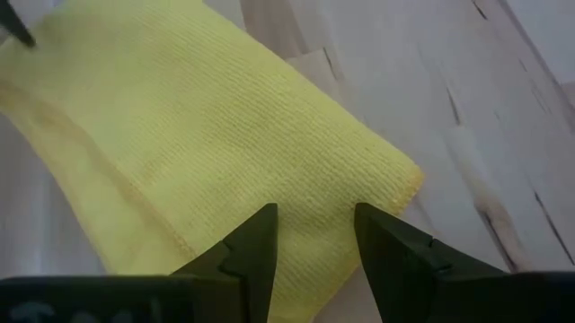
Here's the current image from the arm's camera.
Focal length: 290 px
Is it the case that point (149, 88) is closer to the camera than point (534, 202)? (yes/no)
No
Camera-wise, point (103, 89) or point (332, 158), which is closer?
Point (332, 158)
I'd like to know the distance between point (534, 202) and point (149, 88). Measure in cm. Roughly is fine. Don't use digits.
Nineteen centimetres
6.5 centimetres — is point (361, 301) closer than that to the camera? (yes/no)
No
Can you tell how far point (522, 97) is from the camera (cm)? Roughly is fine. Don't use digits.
Thirteen centimetres
